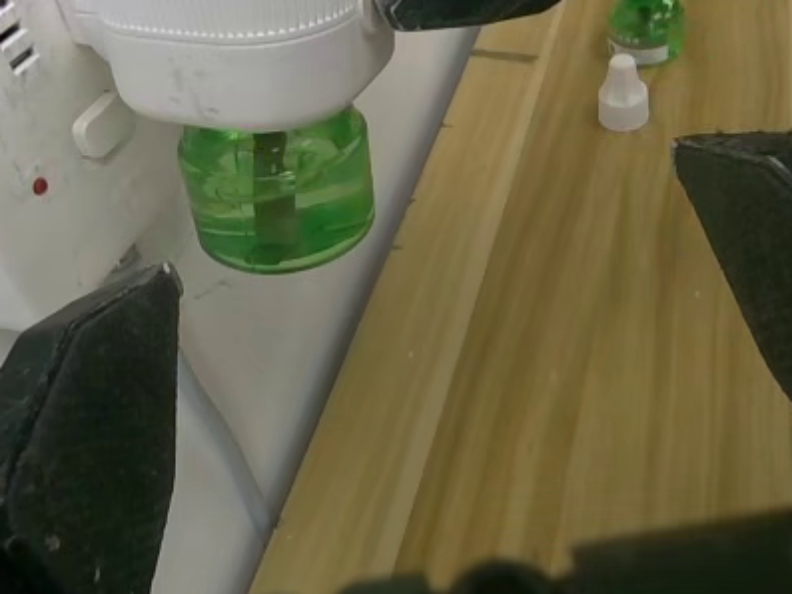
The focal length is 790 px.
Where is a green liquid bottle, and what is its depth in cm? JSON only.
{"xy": [282, 198], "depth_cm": 15.4}
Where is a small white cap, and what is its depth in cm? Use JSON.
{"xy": [623, 96], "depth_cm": 37.3}
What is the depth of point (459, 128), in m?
0.404
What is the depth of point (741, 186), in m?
0.090
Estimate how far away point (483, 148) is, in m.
0.391
